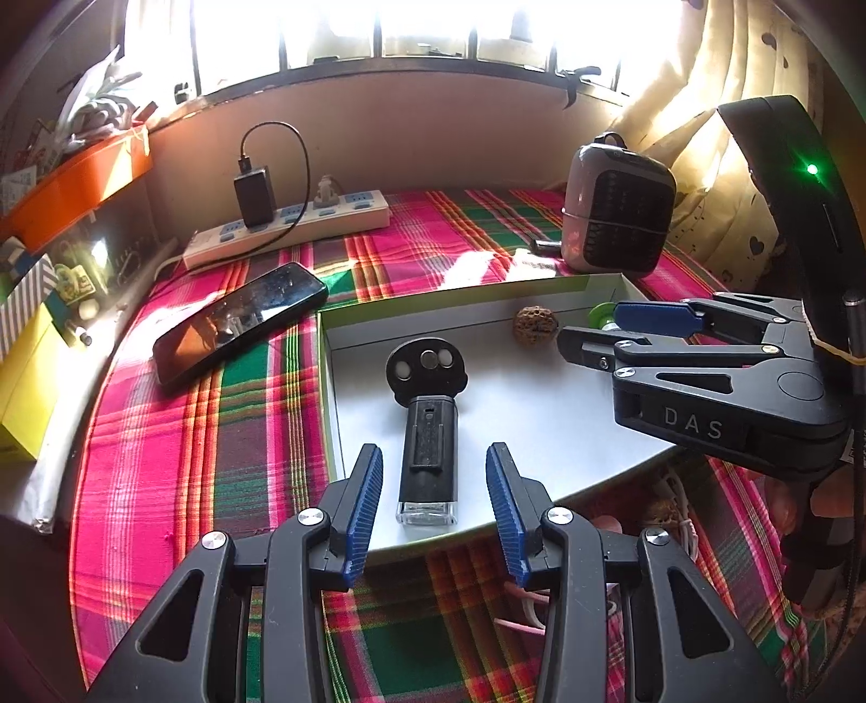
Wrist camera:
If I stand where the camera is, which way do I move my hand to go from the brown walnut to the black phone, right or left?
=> left
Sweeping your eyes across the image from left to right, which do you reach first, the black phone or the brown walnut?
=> the black phone
